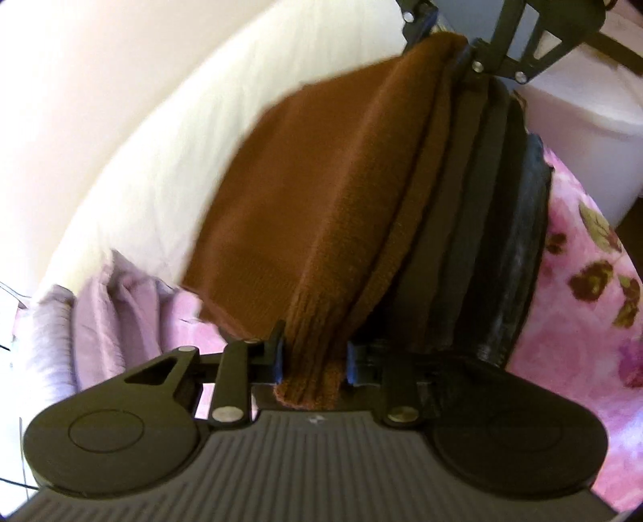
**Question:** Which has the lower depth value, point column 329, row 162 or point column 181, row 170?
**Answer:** point column 329, row 162

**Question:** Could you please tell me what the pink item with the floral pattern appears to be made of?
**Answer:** Fabric

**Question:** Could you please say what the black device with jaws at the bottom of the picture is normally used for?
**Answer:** Gripping and holding objects

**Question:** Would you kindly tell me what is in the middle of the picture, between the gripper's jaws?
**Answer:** It is a brown piece of knitted fabric, folded over with darker material beside it.

